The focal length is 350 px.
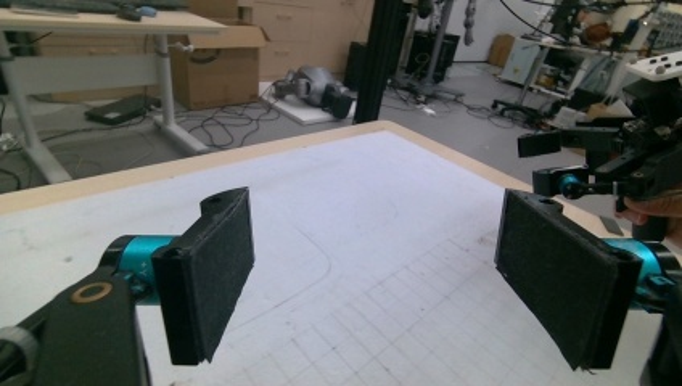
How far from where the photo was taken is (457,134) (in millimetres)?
2719

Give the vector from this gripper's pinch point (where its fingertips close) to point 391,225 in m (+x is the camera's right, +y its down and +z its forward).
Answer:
(0.048, 0.030, 0.287)

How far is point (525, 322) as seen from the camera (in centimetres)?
30.5

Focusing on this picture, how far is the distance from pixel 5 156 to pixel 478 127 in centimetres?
300.8

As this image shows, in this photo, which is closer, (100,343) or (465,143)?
(100,343)

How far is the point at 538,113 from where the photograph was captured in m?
3.216

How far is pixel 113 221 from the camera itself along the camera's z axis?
337mm

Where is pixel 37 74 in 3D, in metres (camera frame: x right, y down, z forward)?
(-1.279, -0.500, 1.461)

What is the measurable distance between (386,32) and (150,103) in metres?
1.601

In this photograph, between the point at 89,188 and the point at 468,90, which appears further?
the point at 468,90

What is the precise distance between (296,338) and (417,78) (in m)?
3.748

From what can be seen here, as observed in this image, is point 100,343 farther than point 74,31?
No

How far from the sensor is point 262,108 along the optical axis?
8.283 ft

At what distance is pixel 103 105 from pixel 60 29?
112.7cm

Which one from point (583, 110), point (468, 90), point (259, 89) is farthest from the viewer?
point (468, 90)

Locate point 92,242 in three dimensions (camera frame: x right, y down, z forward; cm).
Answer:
(-22.2, 4.4, 30.9)

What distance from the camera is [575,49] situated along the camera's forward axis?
137.33 inches

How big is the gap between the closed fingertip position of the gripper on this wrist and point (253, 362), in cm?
17.9

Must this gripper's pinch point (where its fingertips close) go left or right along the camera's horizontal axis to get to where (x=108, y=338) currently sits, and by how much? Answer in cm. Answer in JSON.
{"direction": "left", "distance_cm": 4.4}

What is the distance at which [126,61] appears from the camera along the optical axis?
1.655m

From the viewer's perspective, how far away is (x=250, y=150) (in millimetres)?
530

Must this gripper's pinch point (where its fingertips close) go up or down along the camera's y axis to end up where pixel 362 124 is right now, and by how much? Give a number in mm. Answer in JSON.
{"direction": "up", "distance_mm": 148}

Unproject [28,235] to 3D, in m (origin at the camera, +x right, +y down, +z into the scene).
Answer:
(-0.276, 0.037, 0.305)

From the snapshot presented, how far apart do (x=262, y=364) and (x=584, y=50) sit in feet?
13.998

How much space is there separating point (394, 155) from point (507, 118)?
3.194 meters

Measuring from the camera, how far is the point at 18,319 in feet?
0.784

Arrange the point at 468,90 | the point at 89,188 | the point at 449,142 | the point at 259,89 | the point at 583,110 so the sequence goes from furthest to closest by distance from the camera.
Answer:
the point at 468,90
the point at 583,110
the point at 259,89
the point at 449,142
the point at 89,188
